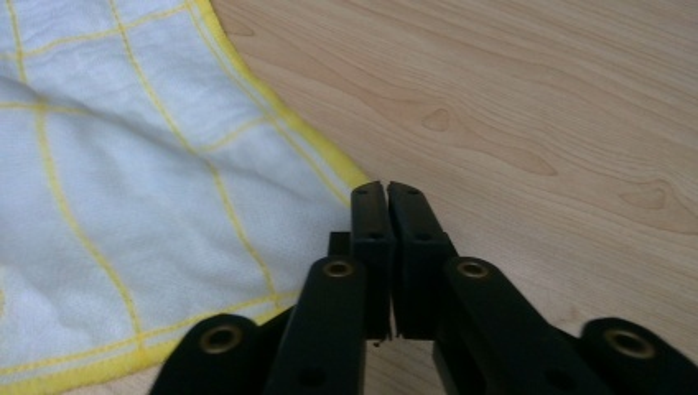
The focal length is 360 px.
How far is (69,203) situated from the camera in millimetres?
139

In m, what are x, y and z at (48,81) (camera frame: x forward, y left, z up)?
(0.165, 0.140, 0.054)

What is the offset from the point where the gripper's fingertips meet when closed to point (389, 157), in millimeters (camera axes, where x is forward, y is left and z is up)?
(47, -9, 24)

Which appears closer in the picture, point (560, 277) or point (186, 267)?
point (186, 267)

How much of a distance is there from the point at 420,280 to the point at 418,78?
13.0cm

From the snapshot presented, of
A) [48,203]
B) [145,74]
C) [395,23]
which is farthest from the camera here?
[395,23]

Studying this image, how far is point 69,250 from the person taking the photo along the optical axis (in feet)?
0.428

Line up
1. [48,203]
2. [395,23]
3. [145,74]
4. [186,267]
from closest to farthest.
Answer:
[186,267] → [48,203] → [145,74] → [395,23]

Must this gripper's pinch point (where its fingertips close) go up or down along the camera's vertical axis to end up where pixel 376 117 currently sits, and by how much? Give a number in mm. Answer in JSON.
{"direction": "up", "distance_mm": 44}

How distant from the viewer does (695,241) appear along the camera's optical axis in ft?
0.493

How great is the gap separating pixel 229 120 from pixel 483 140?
4.56 inches

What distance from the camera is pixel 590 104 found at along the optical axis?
0.179 metres

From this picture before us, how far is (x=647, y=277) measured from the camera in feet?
0.467

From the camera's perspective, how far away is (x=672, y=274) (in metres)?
0.144

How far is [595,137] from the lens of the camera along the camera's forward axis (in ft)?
0.560

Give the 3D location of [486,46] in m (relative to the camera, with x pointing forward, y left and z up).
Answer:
(0.192, -0.074, 0.081)

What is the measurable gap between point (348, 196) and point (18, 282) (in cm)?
12.0

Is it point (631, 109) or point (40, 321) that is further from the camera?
point (631, 109)

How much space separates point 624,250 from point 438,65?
0.391 ft

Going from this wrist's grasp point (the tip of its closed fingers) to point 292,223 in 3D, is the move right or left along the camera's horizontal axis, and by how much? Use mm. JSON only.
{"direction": "left", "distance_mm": 27}

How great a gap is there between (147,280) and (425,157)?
0.384 feet

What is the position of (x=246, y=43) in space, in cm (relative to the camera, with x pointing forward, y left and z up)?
(18.3, 5.3, 7.9)

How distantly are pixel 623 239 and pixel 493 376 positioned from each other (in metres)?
0.136

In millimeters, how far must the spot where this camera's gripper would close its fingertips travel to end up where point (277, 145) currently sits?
60

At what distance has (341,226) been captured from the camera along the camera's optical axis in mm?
121

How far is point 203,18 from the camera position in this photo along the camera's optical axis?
188mm

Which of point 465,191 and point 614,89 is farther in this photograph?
point 614,89
